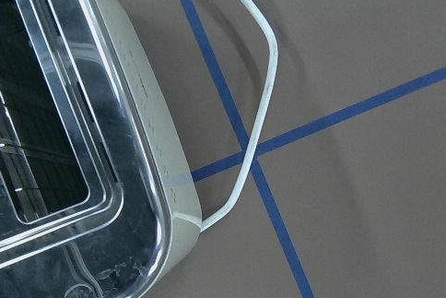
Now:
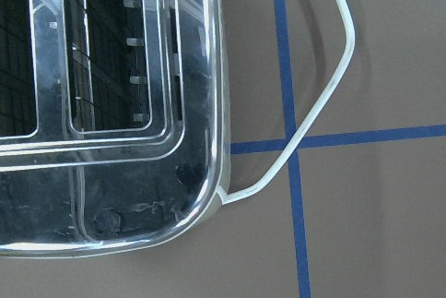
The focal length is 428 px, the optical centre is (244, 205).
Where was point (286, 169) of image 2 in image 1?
[251, 179]
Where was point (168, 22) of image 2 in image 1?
[78, 95]
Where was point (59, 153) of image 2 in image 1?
[16, 247]
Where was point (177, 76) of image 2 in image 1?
[101, 142]
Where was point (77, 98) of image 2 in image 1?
[18, 190]
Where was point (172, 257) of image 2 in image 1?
[171, 295]
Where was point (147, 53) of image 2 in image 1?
[67, 130]
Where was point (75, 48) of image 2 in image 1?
[2, 144]
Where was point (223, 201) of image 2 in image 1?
[201, 228]
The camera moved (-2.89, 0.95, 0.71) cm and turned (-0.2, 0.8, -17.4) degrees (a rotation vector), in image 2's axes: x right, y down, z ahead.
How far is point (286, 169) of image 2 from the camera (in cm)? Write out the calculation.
Same point in image 1: (251, 179)
Lens distortion: small
Without the rotation = (251, 179) rotated by (0.2, -0.8, 17.4) degrees = (253, 180)
Parallax in x = 253 - 286 = -33 px
Pixels from centre = 253 - 244 = 9 px
Depth = (focal length · move right - pixels from centre · move ahead) / parallax = (428 · (-2.89) - 9 · 0.71) / (-33) = (-1236.92 - 6.39) / (-33) = -1243.31 / (-33) = 37.7 cm
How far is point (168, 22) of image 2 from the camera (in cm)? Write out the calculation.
Same point in image 1: (78, 95)
Lens distortion: small
Without the rotation = (78, 95) rotated by (0.2, -0.8, 17.4) degrees = (112, 47)
Parallax in x = 112 - 168 = -56 px
Pixels from centre = 112 - 244 = -132 px
Depth = (focal length · move right - pixels from centre · move ahead) / parallax = (428 · (-2.89) - (-132) · 0.71) / (-56) = (-1236.92 - (-93.72)) / (-56) = -1143.2 / (-56) = 20.4 cm
